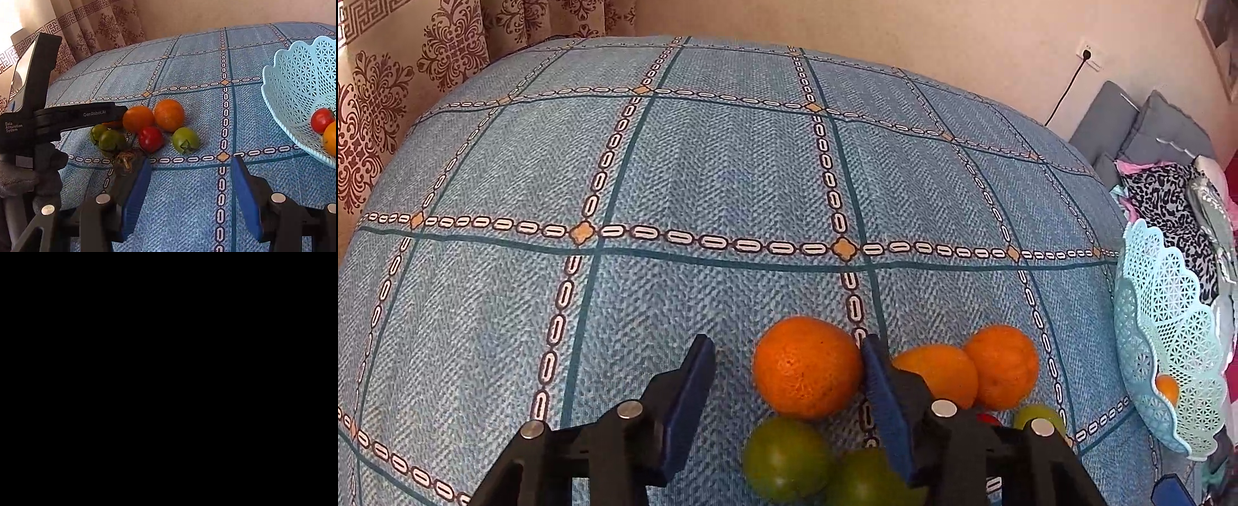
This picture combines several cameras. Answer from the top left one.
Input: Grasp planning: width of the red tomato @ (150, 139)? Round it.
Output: About 3 cm.
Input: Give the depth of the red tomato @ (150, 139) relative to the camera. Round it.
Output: Depth: 21 cm.
